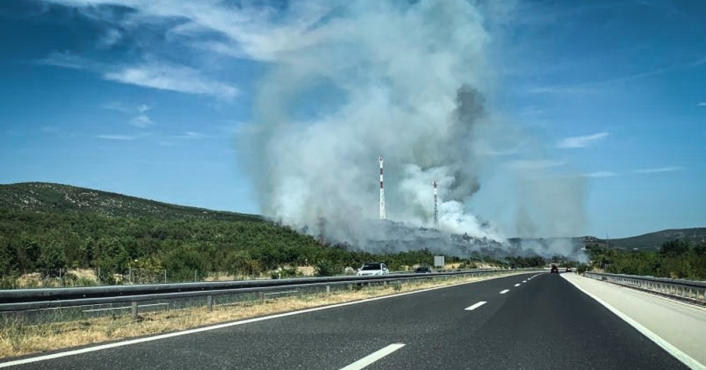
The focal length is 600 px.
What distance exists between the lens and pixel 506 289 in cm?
3127

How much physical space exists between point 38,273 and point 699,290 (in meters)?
47.3

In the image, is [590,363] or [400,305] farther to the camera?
[400,305]

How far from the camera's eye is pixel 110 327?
1155cm

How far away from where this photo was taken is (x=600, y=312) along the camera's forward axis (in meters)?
17.2

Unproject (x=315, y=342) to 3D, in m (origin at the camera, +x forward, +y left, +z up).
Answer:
(9.77, 0.61, -2.57)

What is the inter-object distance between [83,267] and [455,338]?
5327 cm

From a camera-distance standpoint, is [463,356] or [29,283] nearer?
[463,356]

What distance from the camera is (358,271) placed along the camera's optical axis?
46.4m

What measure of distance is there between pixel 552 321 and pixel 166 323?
340 inches

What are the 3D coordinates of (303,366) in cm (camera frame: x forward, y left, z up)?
(755, 63, -229)

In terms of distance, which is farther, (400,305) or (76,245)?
(76,245)

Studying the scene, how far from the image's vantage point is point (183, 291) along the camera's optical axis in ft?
52.1

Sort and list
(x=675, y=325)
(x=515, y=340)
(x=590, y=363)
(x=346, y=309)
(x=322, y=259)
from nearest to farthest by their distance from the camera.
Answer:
(x=590, y=363) → (x=515, y=340) → (x=675, y=325) → (x=346, y=309) → (x=322, y=259)

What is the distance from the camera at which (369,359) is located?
26.5ft

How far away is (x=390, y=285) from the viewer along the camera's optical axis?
35.1 metres

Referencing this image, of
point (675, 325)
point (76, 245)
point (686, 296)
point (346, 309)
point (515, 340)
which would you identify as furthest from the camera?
point (76, 245)

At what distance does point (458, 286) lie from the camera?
116 feet

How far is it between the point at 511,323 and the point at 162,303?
43.9 ft

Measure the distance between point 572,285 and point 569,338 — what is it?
105ft

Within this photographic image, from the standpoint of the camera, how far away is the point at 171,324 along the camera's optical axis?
494 inches

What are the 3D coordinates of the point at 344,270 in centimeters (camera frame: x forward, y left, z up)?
(6088, 87, -869)

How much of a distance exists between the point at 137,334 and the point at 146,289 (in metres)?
3.64
